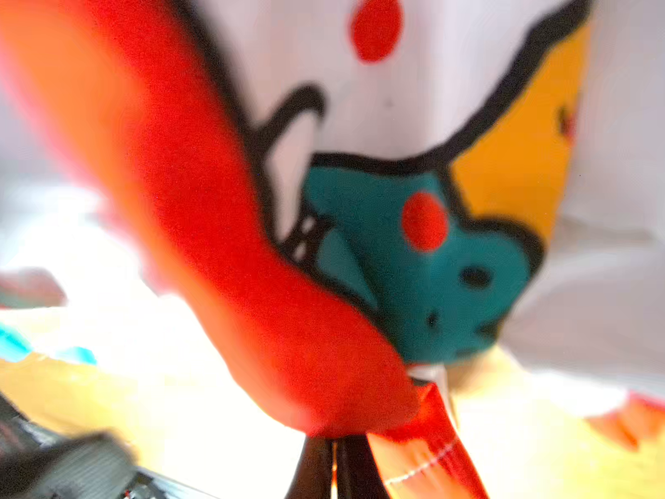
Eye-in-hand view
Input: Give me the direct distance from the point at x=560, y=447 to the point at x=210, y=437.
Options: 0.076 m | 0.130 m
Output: 0.130 m
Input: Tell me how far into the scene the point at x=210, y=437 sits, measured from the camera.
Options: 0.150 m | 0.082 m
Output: 0.082 m
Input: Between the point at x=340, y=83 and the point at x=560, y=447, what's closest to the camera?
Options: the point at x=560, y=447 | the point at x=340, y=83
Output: the point at x=340, y=83
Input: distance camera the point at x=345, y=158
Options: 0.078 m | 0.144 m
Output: 0.078 m
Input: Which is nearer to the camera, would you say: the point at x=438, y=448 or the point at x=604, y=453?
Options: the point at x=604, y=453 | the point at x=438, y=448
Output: the point at x=438, y=448
